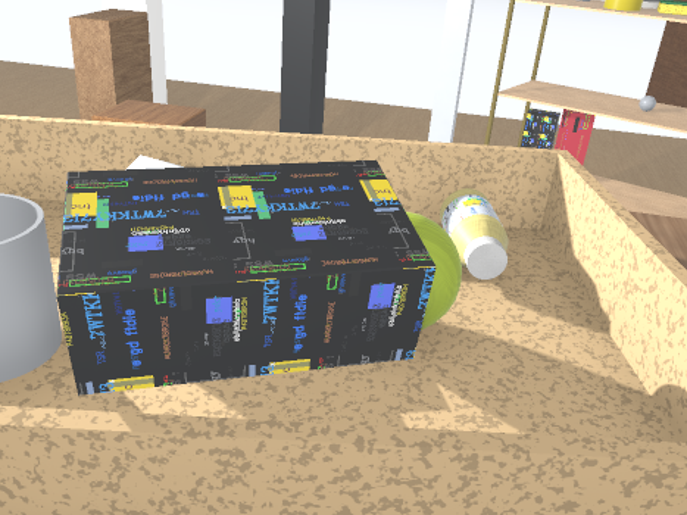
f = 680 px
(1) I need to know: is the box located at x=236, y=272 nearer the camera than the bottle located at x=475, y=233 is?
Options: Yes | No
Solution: Yes
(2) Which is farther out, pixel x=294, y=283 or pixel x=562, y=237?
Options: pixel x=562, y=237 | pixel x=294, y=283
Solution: pixel x=562, y=237
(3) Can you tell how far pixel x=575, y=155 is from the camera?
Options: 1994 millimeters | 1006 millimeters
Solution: 1994 millimeters
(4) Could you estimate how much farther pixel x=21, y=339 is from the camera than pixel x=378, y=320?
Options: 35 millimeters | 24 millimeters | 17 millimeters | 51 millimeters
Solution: 51 millimeters
